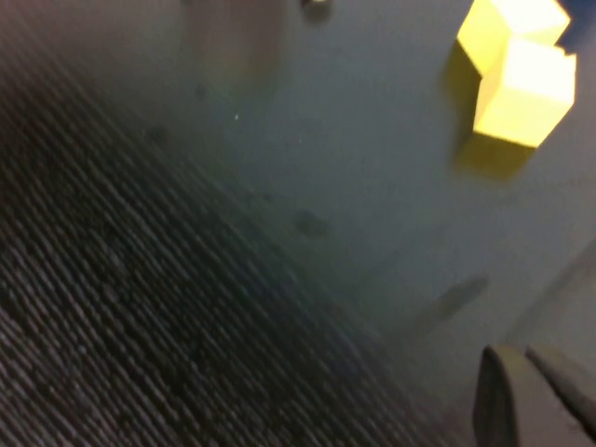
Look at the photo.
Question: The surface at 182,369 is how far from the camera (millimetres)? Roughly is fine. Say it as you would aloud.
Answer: Two hundred twenty-five millimetres.

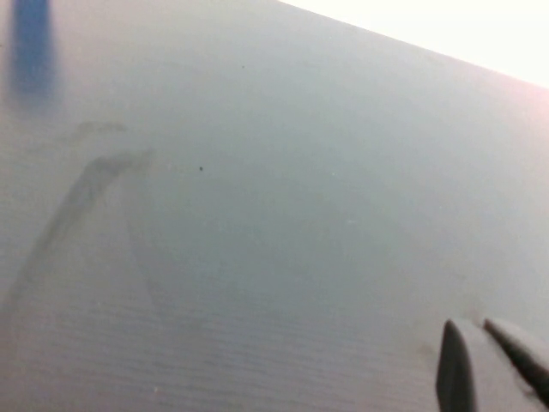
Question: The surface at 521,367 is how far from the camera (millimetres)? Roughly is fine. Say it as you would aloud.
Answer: Ninety-two millimetres.

